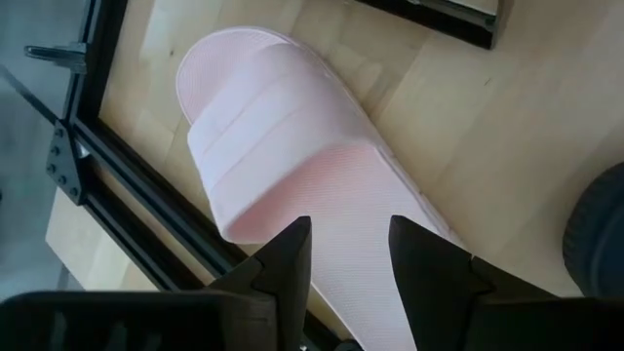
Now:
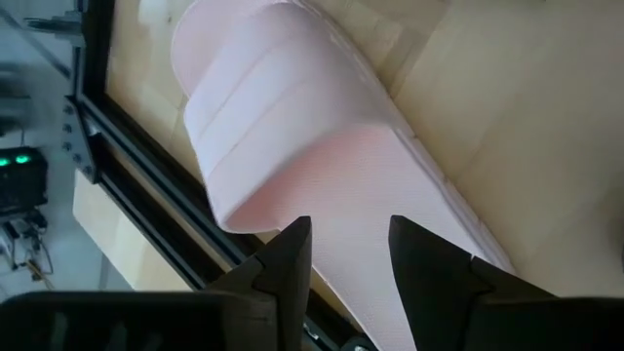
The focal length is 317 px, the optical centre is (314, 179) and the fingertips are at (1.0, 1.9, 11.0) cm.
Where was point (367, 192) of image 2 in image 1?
[355, 204]
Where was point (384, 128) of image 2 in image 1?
[370, 146]
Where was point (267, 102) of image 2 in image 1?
[271, 124]
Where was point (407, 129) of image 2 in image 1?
[387, 149]
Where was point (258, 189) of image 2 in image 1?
[260, 199]
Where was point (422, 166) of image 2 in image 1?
[402, 179]
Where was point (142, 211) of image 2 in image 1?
[128, 230]
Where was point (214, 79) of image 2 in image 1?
[221, 103]
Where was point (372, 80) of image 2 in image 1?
[358, 109]
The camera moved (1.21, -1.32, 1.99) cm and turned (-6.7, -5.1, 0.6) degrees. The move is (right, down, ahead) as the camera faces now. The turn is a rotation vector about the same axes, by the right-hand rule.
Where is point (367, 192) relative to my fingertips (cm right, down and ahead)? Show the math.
Match in image 1: (355, 204)
Lens distortion: small
Without the rotation = (355, 204) rotated by (6.7, 5.1, -0.6) degrees = (384, 166)
Shift in y = 166 − 192 = -26 px
Pixels from centre = 166 − 179 = -13 px
Depth = (focal length × move down − pixels from centre × move ahead) ÷ shift = (317 × (-1.32) − (-13) × 1.99) ÷ (-26) = (-418.44 − (-25.87)) ÷ (-26) = -392.57 ÷ (-26) = 15.1 cm
Right of the camera = (x − centre x) × depth ÷ focal length = (367 − 314) × 15.1 ÷ 317 = 2.5 cm
Down from the camera = (y − centre y) × depth ÷ focal length = (192 − 179) × 15.1 ÷ 317 = 0.6 cm
Offset = (right, down, depth) − fingertips = (2.5, 0.6, 15.1) − (1.0, 1.9, 11.0) = (1.5, -1.3, 4.1) cm
Between the fingers? no
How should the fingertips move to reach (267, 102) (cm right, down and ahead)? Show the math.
Match in image 1: (271, 124)
Lens distortion: small
Without the rotation = (271, 124) rotated by (6.7, 5.1, -0.6) degrees = (298, 86)
Shift in x = 298 − 267 = 31 px
Pixels from centre = 298 − 314 = -16 px
Depth = (focal length × move right − pixels from centre × move ahead) ÷ shift = (317 × 1.21 − (-16) × 1.99) ÷ 31 = (383.57 − (-31.84)) ÷ 31 = 415.41 ÷ 31 = 13.4 cm
Right of the camera = (x − centre x) × depth ÷ focal length = (267 − 314) × 13.4 ÷ 317 = -2.0 cm
Down from the camera = (y − centre y) × depth ÷ focal length = (102 − 179) × 13.4 ÷ 317 = -3.3 cm
Offset = (right, down, depth) − fingertips = (-2.0, -3.3, 13.4) − (1.0, 1.9, 11.0) = (-3.0, -5.2, 2.4) cm
Between the fingers? no
